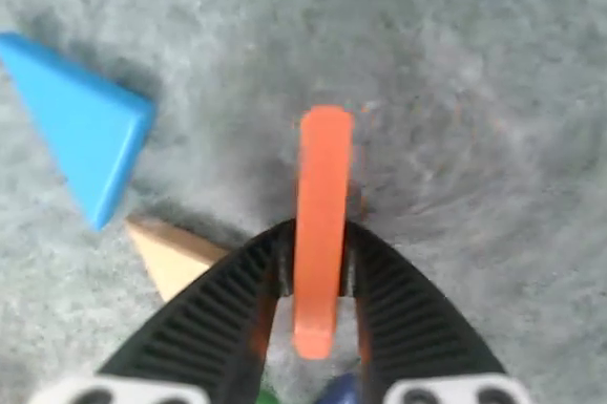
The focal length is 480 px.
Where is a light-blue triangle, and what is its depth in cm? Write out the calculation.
Location: (81, 135)
Endpoints: (41, 134), (126, 88)
Apparent span = sqrt((126 - 41)^2 + (134 - 88)^2) = 97 px
Physical span: about 2.2 cm
Depth = focal length * physical span / apparent span = 480 * 2.2 / 97 = 10.9 cm
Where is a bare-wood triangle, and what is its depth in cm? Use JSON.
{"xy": [170, 252], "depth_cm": 11.6}
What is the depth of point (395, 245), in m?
0.121
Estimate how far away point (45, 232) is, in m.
0.127
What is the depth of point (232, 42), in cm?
10.5
